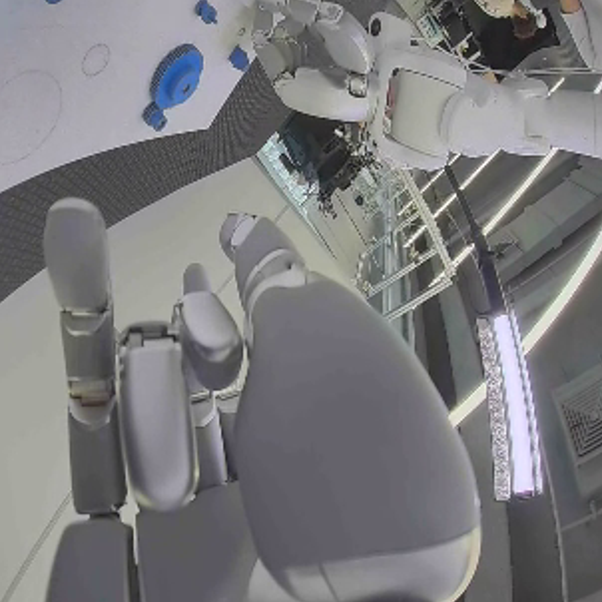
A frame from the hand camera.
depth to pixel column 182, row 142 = 14.8 inches
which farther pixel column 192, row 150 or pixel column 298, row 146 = pixel column 298, row 146
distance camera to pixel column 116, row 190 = 12.2 inches
